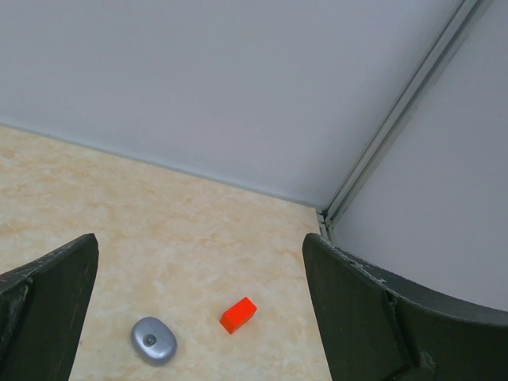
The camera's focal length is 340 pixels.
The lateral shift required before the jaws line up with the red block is 46 mm to the right.
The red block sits 494 mm from the camera.
